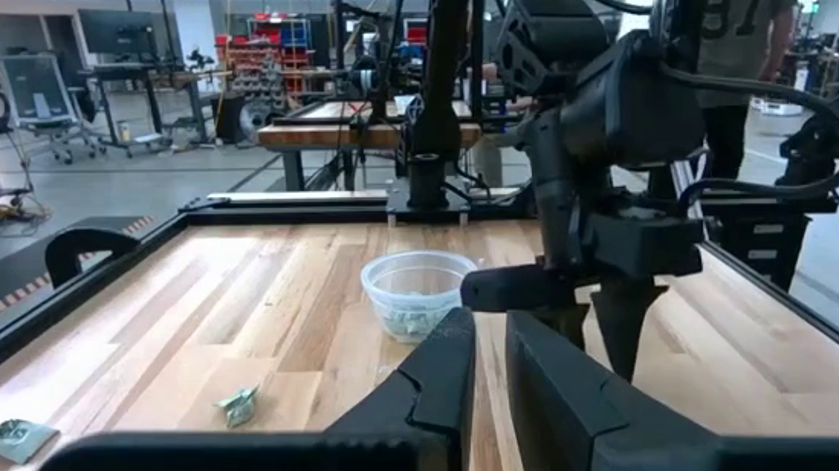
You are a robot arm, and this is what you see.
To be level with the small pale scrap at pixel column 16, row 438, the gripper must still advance 165 millimetres.
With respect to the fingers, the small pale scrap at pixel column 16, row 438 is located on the left.
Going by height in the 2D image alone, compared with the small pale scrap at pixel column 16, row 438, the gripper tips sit higher.
